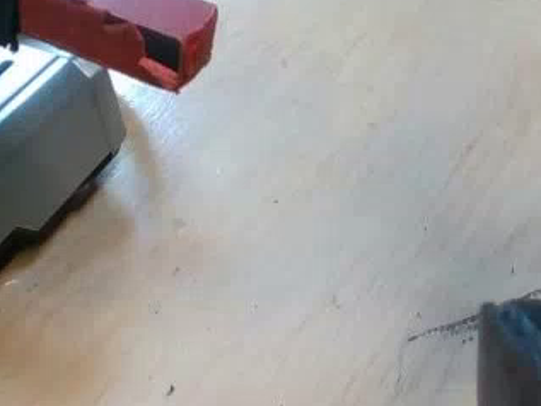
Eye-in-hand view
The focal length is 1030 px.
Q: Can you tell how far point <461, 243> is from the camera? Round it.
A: Around 17 in.
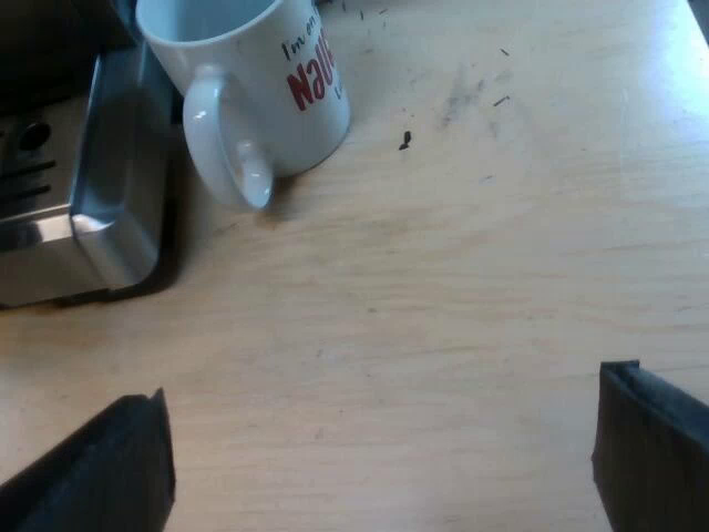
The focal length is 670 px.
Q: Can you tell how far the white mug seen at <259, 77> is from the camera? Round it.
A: Around 12 in.
